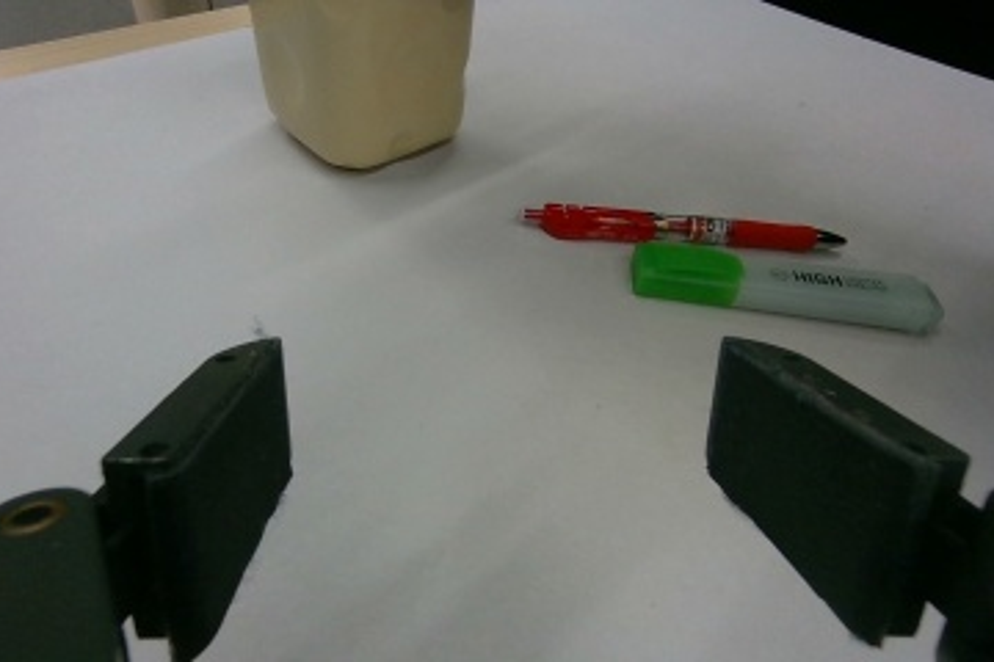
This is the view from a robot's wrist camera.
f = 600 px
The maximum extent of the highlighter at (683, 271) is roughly 4.8 in.
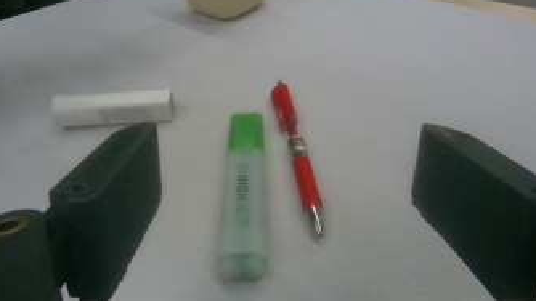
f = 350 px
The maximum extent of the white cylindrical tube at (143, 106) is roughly 3.6 in.
